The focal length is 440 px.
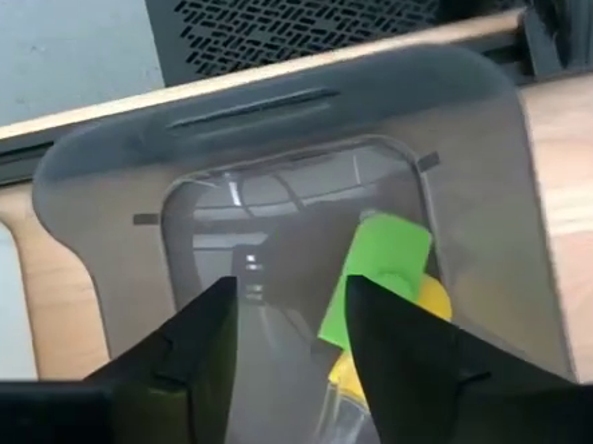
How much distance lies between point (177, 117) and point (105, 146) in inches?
1.04

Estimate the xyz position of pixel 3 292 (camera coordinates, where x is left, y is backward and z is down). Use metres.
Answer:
(0.135, -0.185, 0.033)

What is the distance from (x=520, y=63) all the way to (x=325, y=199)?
94 millimetres

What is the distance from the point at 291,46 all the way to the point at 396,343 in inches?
17.94

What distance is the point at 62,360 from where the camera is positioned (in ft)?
0.673

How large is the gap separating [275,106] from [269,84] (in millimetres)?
14

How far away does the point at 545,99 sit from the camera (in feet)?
0.620

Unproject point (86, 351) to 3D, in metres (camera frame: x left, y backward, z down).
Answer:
(0.105, -0.205, 0.065)

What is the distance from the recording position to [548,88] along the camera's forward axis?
7.44 inches

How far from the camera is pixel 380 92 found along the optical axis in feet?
0.471

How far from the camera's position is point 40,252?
20.4 centimetres

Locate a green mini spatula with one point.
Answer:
(378, 276)

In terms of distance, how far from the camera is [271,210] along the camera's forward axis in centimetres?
19.6

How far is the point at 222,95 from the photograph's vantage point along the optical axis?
126 millimetres

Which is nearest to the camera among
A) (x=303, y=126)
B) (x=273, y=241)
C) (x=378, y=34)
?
(x=303, y=126)

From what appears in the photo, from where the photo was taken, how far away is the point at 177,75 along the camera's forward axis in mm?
486

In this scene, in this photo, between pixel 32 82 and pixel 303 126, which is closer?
pixel 303 126

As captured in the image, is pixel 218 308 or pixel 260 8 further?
pixel 260 8
